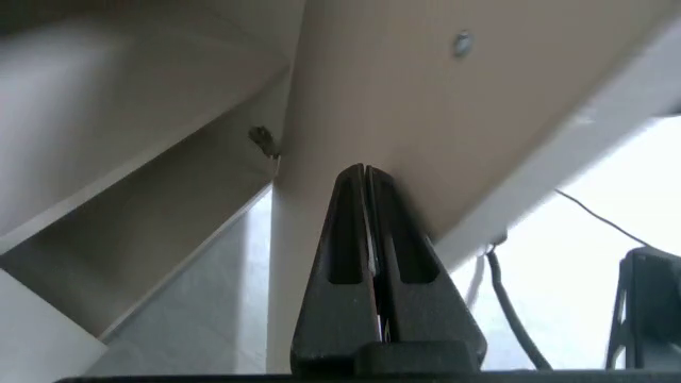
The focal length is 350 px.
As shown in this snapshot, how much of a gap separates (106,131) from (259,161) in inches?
12.99

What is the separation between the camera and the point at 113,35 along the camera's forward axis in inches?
15.97

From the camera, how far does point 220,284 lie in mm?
660

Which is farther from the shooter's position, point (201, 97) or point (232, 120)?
point (232, 120)

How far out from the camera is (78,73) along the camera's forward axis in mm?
362

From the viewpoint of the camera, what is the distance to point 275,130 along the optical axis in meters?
0.585

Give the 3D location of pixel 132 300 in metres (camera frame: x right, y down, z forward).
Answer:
(-0.297, 0.152, 0.496)

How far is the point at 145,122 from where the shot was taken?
0.358m

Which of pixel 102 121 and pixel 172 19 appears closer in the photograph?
pixel 102 121

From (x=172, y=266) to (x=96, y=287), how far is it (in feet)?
0.332

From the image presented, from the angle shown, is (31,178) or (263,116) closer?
(31,178)

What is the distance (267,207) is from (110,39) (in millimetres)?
427

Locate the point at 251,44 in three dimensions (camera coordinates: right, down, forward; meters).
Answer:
(-0.120, -0.207, 0.476)

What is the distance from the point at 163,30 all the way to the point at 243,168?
28.5 cm

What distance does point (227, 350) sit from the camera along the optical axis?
23.99 inches

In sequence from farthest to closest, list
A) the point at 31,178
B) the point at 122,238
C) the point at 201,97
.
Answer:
the point at 122,238, the point at 201,97, the point at 31,178

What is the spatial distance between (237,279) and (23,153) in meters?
0.433

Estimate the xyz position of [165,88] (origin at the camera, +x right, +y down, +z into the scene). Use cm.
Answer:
(-19.5, -11.9, 39.0)

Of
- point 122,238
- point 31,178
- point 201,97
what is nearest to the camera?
point 31,178

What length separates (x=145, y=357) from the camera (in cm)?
56.2

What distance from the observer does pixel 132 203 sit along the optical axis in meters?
0.563

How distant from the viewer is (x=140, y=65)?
39.5cm

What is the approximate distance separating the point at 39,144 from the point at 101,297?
265mm
